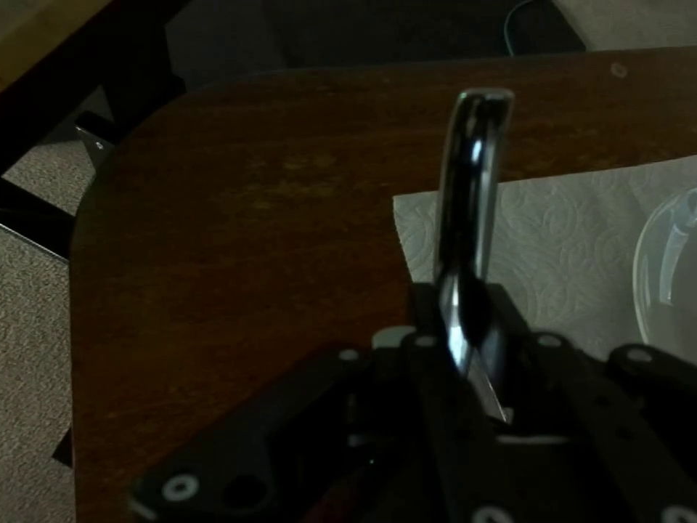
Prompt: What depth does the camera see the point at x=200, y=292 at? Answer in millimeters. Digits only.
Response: 292

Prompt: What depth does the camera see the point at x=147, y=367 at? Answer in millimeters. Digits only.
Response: 270

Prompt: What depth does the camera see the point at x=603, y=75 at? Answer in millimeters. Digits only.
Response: 423

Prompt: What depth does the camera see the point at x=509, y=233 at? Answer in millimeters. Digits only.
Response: 340

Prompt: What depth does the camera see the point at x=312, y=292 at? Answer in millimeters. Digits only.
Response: 302

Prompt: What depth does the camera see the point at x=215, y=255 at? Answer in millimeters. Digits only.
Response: 304

